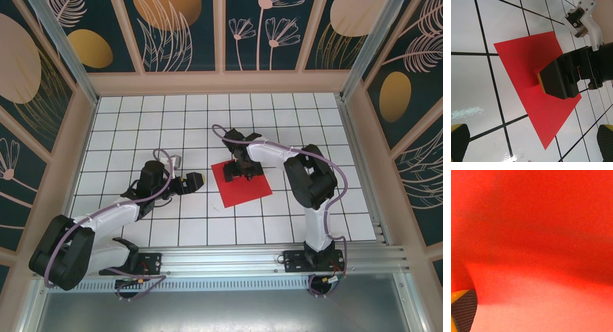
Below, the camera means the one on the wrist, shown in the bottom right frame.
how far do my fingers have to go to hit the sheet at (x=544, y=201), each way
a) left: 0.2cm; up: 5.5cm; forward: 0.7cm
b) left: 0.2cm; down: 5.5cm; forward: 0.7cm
a)
